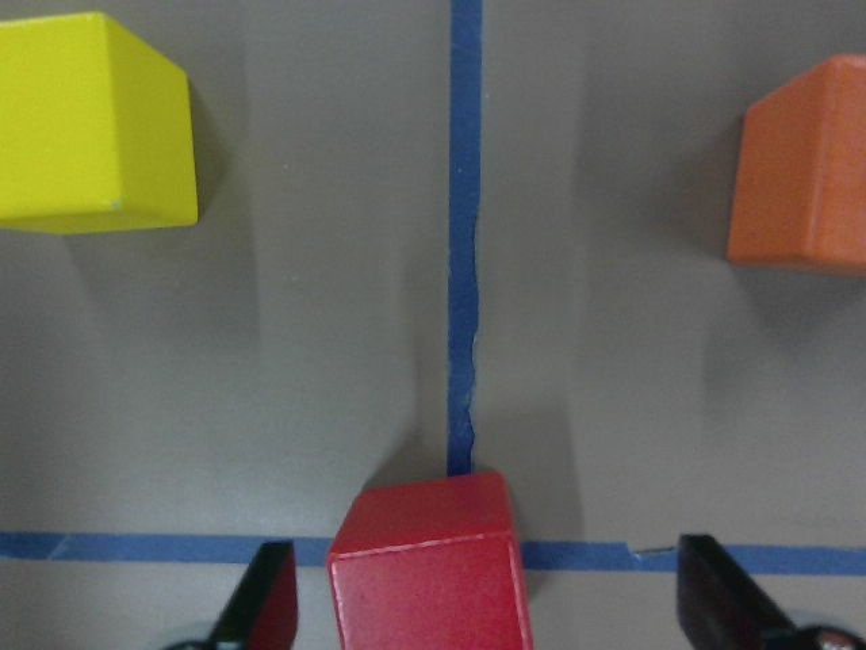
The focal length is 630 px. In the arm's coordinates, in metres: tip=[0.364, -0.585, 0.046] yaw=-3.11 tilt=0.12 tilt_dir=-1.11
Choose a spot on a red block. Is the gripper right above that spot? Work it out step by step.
Red block: at (425, 568)
Spot straight below the gripper: (482, 551)
Offset right in the image ≈ -0.014 m
Offset up in the image ≈ -0.004 m
Image right, in the arm's axes = (cos(yaw), sin(yaw)) = (cos(-3.11), sin(-3.11)) = (-1.000, -0.032)
Image up, in the arm's axes = (-sin(yaw), cos(yaw)) = (0.032, -1.000)
Move = offset right × image right + offset up × image up = -0.014 × (-1.000, -0.032) + (-0.004) × (0.032, -1.000) = (0.014, 0.004) m
Goal = tip + move = (0.364, -0.585) + (0.014, 0.004) = (0.378, -0.581) m
Length of the move = √(0.014² + 0.004²) = 0.015 m
Lined up (within 0.02 m)? 0.015 < 0.02, so yes
